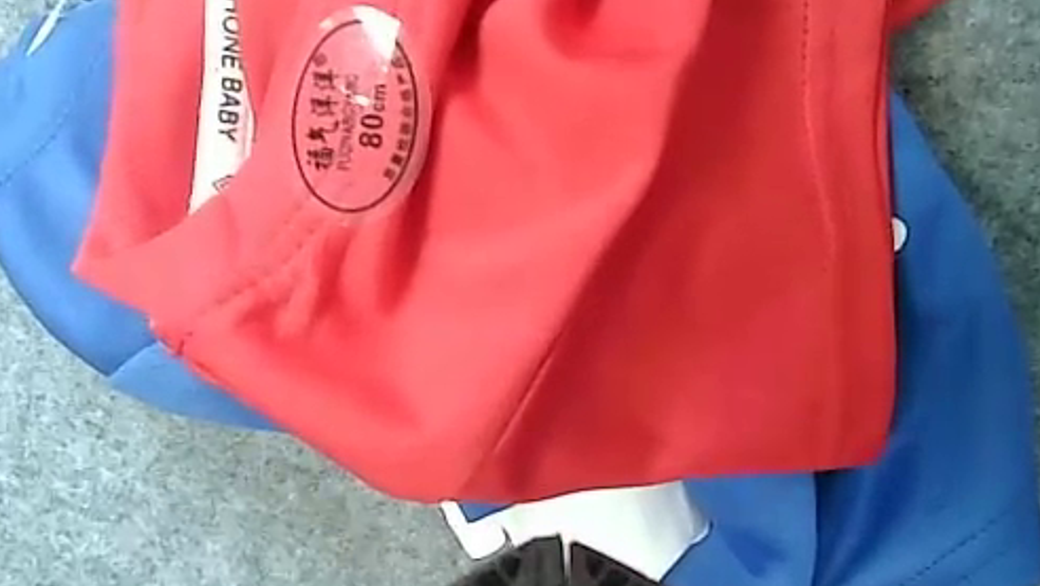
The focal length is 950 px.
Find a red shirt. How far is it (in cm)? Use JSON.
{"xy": [563, 208], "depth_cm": 16.0}
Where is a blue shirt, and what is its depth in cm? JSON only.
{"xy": [920, 504], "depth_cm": 21.8}
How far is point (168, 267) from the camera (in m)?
0.160
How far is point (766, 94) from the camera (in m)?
0.192
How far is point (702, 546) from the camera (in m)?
0.232
